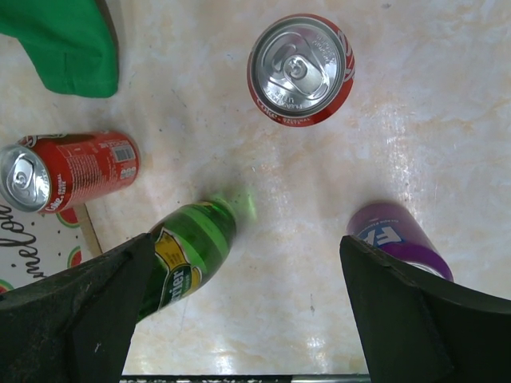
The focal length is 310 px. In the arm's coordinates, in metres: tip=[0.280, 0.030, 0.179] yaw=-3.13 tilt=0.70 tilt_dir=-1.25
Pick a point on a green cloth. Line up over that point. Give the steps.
Green cloth: at (65, 36)
Going straight down, the gripper lands at: (291, 180)
Offset right in the picture ≈ -0.211 m
Offset up in the picture ≈ 0.132 m
Picture right, in the arm's axes = (cos(yaw), sin(yaw)) = (cos(-3.13), sin(-3.13)) = (-1.000, -0.012)
Picture up, in the arm's axes = (-sin(yaw), cos(yaw)) = (0.012, -1.000)
Move = offset right * picture right + offset up * picture up = -0.211 * (-1.000, -0.012) + 0.132 * (0.012, -1.000) = (0.213, -0.129) m
Goal = tip + move = (0.280, 0.030) + (0.213, -0.129) = (0.493, -0.099) m
Distance to move = sqrt(0.213^2 + (-0.129)^2) = 0.249 m
Already lined up (within 0.02 m)? 0.249 >= 0.02, so no
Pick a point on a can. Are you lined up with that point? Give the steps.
Can: at (300, 68)
Going straight down, the gripper lands at: (291, 180)
Offset right in the picture ≈ 0.017 m
Offset up in the picture ≈ 0.084 m
Picture right, in the arm's axes = (cos(yaw), sin(yaw)) = (cos(-3.13), sin(-3.13)) = (-1.000, -0.012)
Picture up, in the arm's axes = (-sin(yaw), cos(yaw)) = (0.012, -1.000)
Move = offset right * picture right + offset up * picture up = 0.017 * (-1.000, -0.012) + 0.084 * (0.012, -1.000) = (-0.016, -0.084) m
Goal = tip + move = (0.280, 0.030) + (-0.016, -0.084) = (0.264, -0.054) m
Distance to move = sqrt((-0.016)^2 + (-0.084)^2) = 0.086 m
Lined up (within 0.02 m)? 0.086 >= 0.02, so no
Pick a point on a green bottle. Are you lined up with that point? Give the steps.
Green bottle: at (194, 237)
Going straight down, the gripper lands at: (291, 180)
Offset right in the picture ≈ -0.065 m
Offset up in the picture ≈ -0.035 m
Picture right, in the arm's axes = (cos(yaw), sin(yaw)) = (cos(-3.13), sin(-3.13)) = (-1.000, -0.012)
Picture up, in the arm's axes = (-sin(yaw), cos(yaw)) = (0.012, -1.000)
Move = offset right * picture right + offset up * picture up = -0.065 * (-1.000, -0.012) + (-0.035) * (0.012, -1.000) = (0.065, 0.036) m
Goal = tip + move = (0.280, 0.030) + (0.065, 0.036) = (0.345, 0.066) m
Distance to move = sqrt(0.065^2 + 0.036^2) = 0.074 m
Lined up (within 0.02 m)? 0.074 >= 0.02, so no
